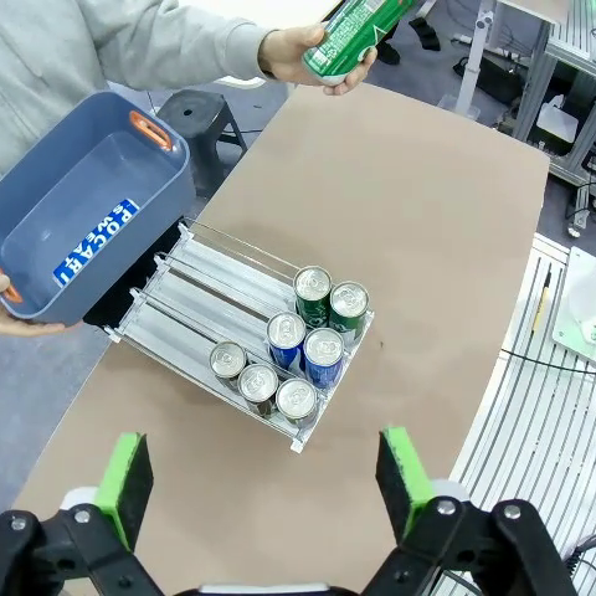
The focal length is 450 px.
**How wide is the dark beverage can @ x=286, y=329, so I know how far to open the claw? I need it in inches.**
1.8in

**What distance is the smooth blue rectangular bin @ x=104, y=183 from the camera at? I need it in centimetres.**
66.3cm

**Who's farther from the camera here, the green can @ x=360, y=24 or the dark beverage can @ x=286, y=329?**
the dark beverage can

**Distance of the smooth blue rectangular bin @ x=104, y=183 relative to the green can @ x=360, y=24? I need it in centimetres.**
45.5cm

